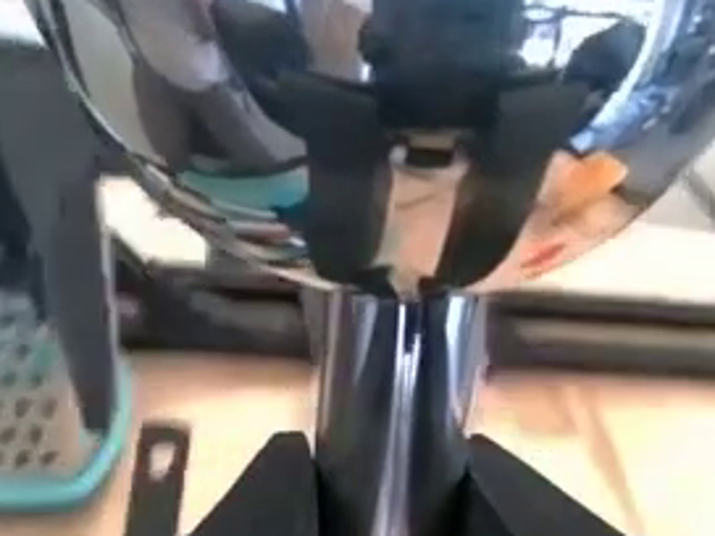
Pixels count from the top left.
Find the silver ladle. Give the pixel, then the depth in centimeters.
(390, 45), 6 cm
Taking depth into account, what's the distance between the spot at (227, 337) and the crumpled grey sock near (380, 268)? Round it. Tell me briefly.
I can't spot any crumpled grey sock.
